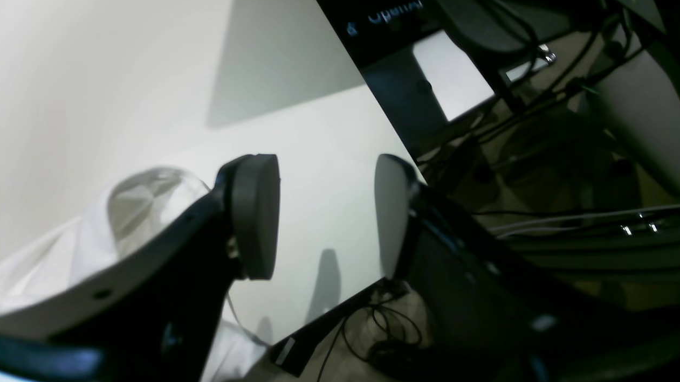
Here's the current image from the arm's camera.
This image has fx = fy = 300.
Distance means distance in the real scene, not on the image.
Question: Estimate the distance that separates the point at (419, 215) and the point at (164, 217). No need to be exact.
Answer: 0.23 m

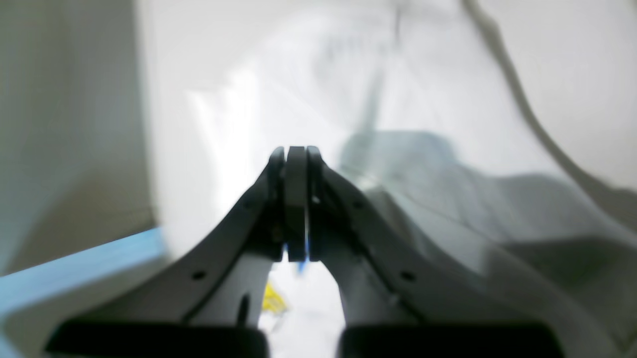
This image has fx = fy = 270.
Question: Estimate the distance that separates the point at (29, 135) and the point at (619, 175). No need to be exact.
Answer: 0.61 m

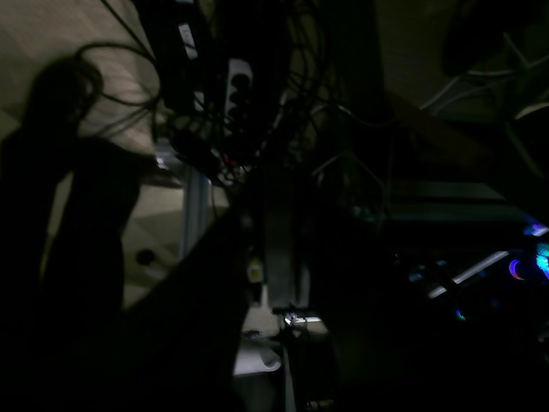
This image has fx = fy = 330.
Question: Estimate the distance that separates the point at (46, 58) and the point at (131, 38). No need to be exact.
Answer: 0.17 m

